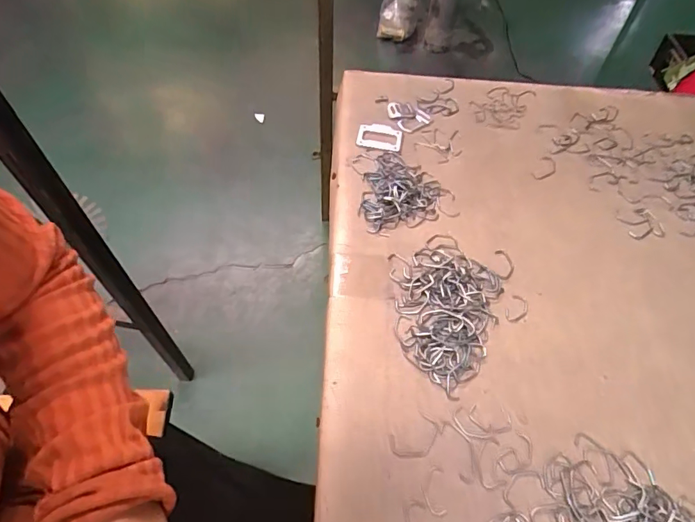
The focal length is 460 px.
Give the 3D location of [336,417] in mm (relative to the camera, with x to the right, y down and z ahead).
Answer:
(-8, 121, 359)

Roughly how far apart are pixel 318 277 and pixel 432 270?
91.9 cm

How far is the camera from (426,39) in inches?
86.94

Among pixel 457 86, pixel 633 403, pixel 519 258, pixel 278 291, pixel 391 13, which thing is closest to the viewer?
pixel 633 403

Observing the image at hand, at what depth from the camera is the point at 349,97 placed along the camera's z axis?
0.572 metres

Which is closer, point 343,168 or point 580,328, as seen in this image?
point 580,328

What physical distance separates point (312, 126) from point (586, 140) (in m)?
1.218

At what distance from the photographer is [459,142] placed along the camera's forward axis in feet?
1.763

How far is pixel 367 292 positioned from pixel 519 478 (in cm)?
19.0

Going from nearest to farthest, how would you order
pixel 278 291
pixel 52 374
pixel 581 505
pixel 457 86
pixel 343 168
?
pixel 52 374
pixel 581 505
pixel 343 168
pixel 457 86
pixel 278 291

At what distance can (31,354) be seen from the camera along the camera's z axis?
0.284 meters

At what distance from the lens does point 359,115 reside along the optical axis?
1.820ft

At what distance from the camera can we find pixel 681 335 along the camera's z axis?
0.409m

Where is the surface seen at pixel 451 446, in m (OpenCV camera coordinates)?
(0.080, 0.142, 0.353)

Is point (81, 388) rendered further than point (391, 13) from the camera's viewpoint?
No

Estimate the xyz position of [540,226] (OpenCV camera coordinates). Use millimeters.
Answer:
(200, -36, 472)

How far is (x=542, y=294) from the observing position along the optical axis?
429 mm

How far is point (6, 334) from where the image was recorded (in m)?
0.288

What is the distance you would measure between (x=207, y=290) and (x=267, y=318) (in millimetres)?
205

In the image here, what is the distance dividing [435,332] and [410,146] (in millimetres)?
234

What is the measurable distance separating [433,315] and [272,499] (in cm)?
27.9

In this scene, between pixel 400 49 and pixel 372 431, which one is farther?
pixel 400 49

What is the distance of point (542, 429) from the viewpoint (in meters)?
0.363
